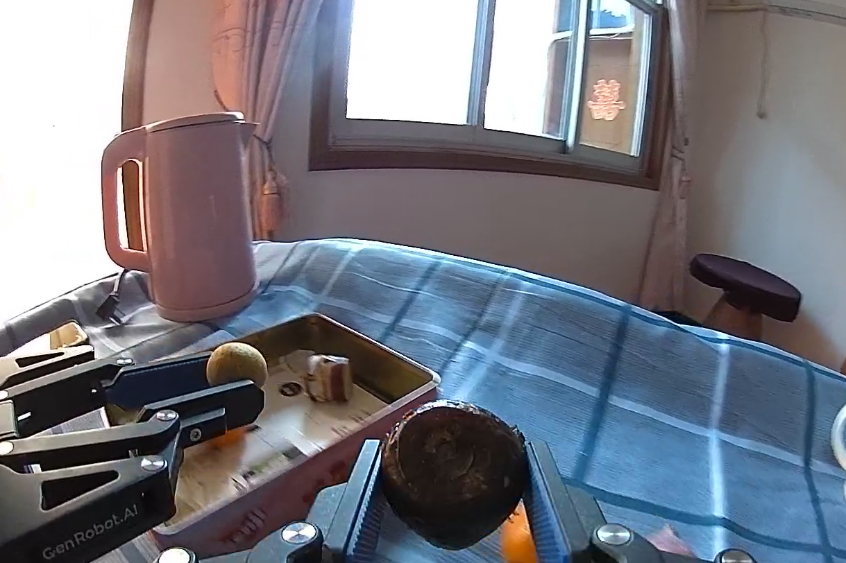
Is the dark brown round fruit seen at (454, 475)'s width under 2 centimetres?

No

